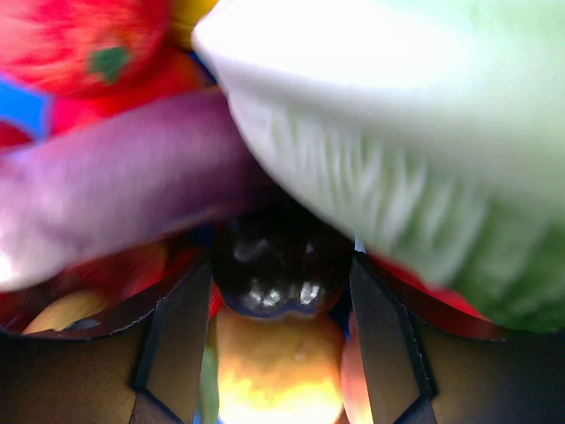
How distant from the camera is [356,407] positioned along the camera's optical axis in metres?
0.14

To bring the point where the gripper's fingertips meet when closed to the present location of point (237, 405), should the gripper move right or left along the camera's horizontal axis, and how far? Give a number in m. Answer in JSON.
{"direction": "left", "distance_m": 0.021}

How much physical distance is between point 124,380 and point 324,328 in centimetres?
11.7

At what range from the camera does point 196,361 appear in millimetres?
116

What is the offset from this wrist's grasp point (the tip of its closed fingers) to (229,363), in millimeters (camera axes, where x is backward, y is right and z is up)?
(-13, -25, -50)

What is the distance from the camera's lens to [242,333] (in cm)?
16.8

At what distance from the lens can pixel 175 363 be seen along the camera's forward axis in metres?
0.09

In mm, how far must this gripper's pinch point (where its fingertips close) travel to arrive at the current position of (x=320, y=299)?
26

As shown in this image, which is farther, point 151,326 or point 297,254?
point 297,254

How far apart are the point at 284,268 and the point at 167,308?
0.05 meters

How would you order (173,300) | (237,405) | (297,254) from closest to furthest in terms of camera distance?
1. (173,300)
2. (297,254)
3. (237,405)

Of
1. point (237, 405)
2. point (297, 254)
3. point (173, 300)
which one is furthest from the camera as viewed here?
point (237, 405)

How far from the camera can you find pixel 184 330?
0.10 meters

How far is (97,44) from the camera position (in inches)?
4.05

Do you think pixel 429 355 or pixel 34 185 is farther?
pixel 34 185

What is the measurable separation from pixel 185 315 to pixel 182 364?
0.01 m

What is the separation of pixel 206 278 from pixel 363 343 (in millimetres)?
62

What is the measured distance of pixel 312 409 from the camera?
0.15 metres

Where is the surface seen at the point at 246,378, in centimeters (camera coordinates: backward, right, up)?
(-15.9, -1.8, -7.5)

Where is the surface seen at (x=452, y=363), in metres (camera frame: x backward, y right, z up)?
(-0.059, 0.029, -0.025)

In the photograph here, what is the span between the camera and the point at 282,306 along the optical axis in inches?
5.12

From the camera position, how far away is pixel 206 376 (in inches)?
6.45

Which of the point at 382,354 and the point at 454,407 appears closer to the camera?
the point at 454,407

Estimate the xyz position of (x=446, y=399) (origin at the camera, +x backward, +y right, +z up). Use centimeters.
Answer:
(-6.4, 3.0, -3.5)

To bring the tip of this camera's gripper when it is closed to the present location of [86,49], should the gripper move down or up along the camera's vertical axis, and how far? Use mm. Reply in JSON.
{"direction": "up", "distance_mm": 69}

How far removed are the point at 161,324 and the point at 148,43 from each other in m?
0.09

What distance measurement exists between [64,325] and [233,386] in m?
0.08
